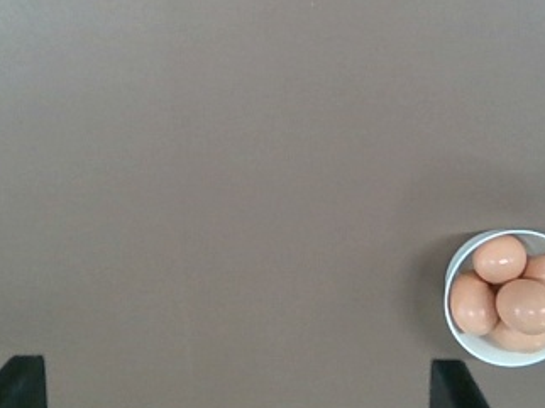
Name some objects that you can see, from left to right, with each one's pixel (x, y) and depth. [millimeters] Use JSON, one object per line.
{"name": "brown egg", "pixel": [471, 302], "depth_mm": 540}
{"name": "brown egg", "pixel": [500, 259], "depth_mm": 536}

